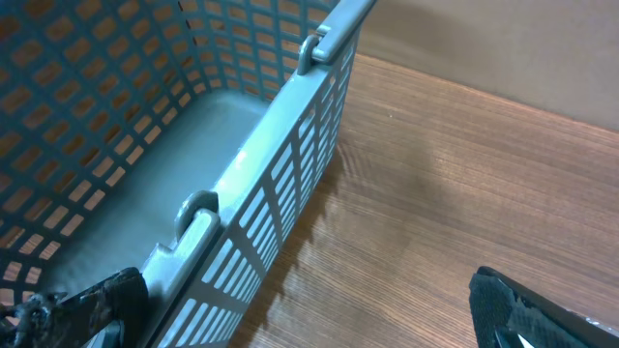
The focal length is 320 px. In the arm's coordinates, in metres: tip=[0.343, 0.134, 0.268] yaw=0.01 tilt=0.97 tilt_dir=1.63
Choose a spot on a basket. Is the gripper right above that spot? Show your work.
Basket: at (172, 100)
Spot straight below the gripper: (324, 331)
Offset right in the image ~ -0.210 m
Offset up in the image ~ 0.288 m
Image right, in the arm's axes = (cos(yaw), sin(yaw)) = (cos(0.01), sin(0.01)) = (1.000, 0.010)
Image up, in the arm's axes = (-sin(yaw), cos(yaw)) = (-0.010, 1.000)
Move = offset right * image right + offset up * image up = -0.210 * (1.000, 0.010) + 0.288 * (-0.010, 1.000) = (-0.213, 0.286) m
Target = tip + move = (0.343, 0.134) + (-0.213, 0.286) = (0.130, 0.420) m
Length of the move = sqrt((-0.213)**2 + 0.286**2) = 0.357 m
Lined up (within 0.02 m)? 0.357 >= 0.02, so no
